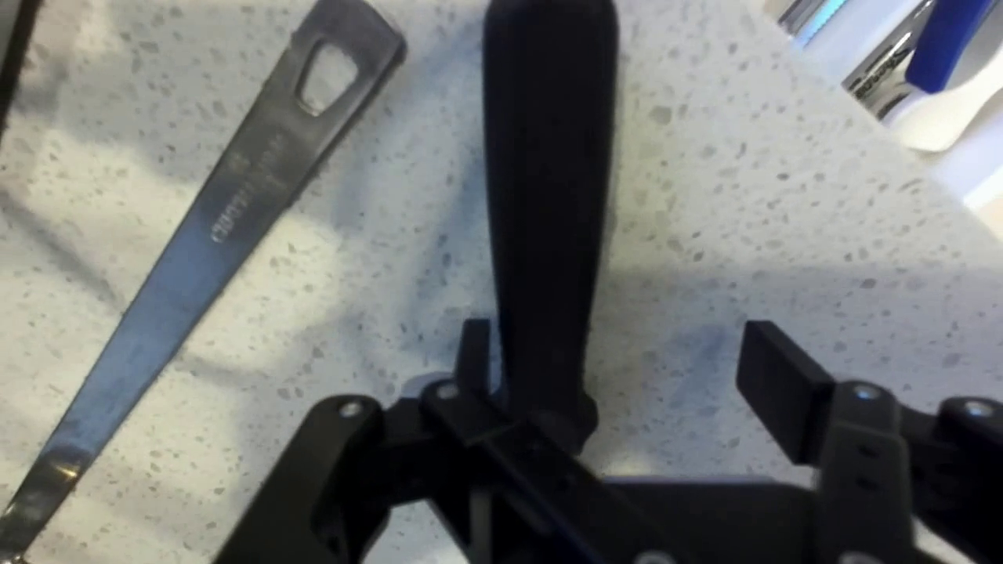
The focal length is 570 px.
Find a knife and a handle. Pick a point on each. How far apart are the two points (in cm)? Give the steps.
Knife: pixel (287, 135), depth ≈ 14.5 cm
Handle: pixel (548, 36), depth ≈ 11.8 cm
Offset in the image plane ≈ 6.5 cm
Depth offset = 14.5 - 11.8 = 2.7 cm
Straight-line distance = √(offset in the image plane² + depth offset²) = √(6.5² + 2.7²) = 7.0 cm
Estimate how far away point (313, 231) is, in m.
0.158
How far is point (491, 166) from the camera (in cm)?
13.4
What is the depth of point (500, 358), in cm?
16.5
